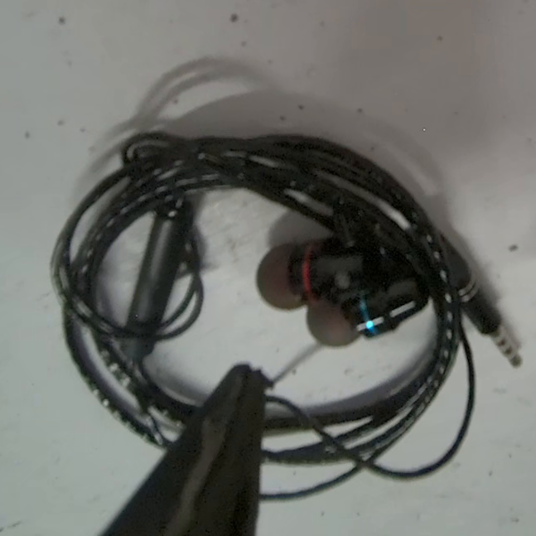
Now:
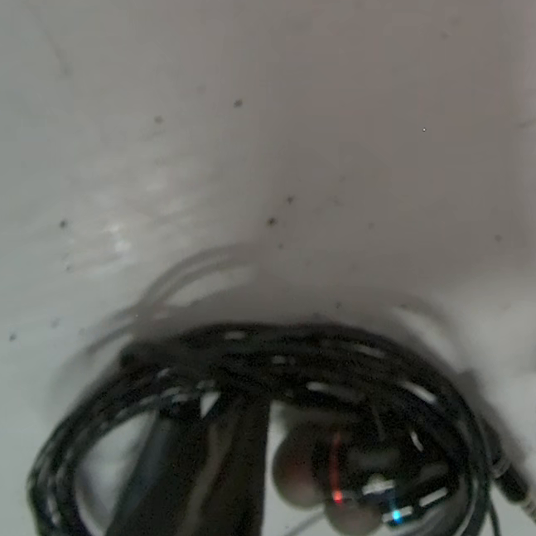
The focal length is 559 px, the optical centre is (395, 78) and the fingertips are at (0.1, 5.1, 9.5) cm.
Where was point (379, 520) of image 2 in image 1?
[356, 330]
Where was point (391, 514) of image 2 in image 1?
[365, 323]
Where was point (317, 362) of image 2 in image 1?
[295, 167]
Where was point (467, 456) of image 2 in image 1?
[435, 276]
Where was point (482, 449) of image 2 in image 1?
[449, 271]
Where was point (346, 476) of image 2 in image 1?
[320, 273]
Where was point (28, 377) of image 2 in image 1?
[46, 185]
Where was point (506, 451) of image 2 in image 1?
[475, 281]
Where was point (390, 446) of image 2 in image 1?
[356, 252]
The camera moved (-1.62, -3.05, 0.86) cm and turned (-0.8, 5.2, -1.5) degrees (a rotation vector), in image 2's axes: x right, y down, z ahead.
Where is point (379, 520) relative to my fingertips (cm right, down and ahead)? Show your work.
In image 1: (356, 330)
Lens distortion: small
Without the rotation = (356, 330) rotated by (0.8, -5.2, 1.5) degrees = (298, 322)
Parallax in y = 322 − 520 = -198 px
Pixels from centre = 322 − 78 = 244 px
Depth = (focal length × move down − pixels from centre × move ahead) / parallax = (559 × (-3.05) − 244 × 0.86) / (-198) = (-1704.95 − 209.84) / (-198) = -1914.79 / (-198) = 9.7 cm
Right of the camera ≈ -0.3 cm
Down from the camera ≈ 7.1 cm
Offset = (right, down, depth) − fingertips = (-0.3, 7.1, 9.7) − (0.1, 5.1, 9.5) = (-0.4, 2.0, 0.2) cm
Is that point where the fingertips would close? no
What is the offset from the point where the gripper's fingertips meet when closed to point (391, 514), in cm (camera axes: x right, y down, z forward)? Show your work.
In image 1: (365, 323)
Lens distortion: small
Without the rotation = (365, 323) rotated by (0.8, -5.2, 1.5) degrees = (308, 314)
Parallax in y = 314 − 514 = -200 px
Pixels from centre = 314 − 78 = 236 px
Depth = (focal length × move down − pixels from centre × move ahead) / parallax = (559 × (-3.05) − 236 × 0.86) / (-200) = (-1704.95 − 202.96) / (-200) = -1907.91 / (-200) = 9.5 cm
Right of the camera ≈ -0.1 cm
Down from the camera ≈ 6.9 cm
Offset = (right, down, depth) − fingertips = (-0.1, 6.9, 9.5) − (0.1, 5.1, 9.5) = (-0.2, 1.8, 0.0) cm
Is that point where the fingertips would close? maybe
